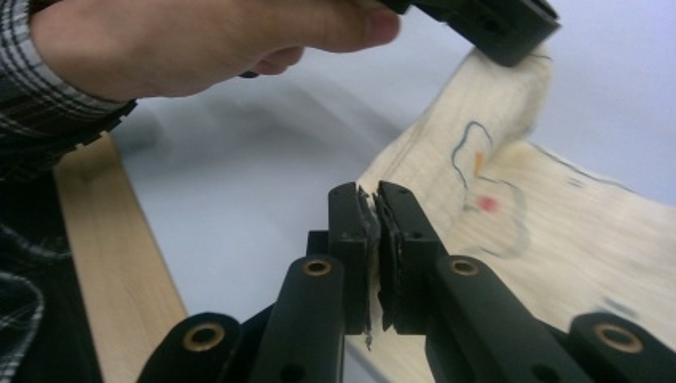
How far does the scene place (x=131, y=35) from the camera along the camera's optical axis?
14.6cm

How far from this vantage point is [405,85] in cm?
24.6

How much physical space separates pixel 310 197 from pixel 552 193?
0.429 ft

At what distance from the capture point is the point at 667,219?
169 mm

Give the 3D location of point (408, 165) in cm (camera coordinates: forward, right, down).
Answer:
(12.7, 2.6, -0.9)

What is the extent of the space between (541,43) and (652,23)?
20.5 cm

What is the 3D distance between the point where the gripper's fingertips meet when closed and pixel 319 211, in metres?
0.082

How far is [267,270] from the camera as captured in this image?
0.175 meters

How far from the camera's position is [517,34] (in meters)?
0.137

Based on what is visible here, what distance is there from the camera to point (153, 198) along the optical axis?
211 mm

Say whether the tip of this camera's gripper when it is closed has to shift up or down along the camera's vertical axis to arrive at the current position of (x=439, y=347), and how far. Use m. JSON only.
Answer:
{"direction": "down", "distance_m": 0.025}

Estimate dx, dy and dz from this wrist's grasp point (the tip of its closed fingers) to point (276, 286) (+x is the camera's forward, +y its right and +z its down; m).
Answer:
(0.058, -0.039, 0.040)

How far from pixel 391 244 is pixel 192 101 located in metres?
0.231

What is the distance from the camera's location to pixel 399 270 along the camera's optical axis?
3.04 inches

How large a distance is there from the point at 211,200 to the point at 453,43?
21.4cm

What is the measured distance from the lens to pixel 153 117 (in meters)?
0.253

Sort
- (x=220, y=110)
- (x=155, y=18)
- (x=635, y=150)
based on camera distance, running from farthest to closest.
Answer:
(x=220, y=110)
(x=635, y=150)
(x=155, y=18)

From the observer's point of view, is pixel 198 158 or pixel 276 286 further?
pixel 198 158

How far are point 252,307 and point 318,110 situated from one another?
0.136 m

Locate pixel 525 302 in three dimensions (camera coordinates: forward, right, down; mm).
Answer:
(153, 83, 49)

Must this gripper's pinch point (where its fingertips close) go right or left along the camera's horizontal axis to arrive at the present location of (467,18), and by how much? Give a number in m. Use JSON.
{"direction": "right", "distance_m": 0.042}

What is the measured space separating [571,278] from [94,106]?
24.3cm

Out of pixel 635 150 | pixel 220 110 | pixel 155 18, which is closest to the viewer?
pixel 155 18

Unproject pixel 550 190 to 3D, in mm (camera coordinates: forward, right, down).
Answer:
(185, 114, 0)

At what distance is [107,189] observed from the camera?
240 mm

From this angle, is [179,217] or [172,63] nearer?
[172,63]

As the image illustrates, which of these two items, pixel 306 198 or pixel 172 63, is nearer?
pixel 172 63
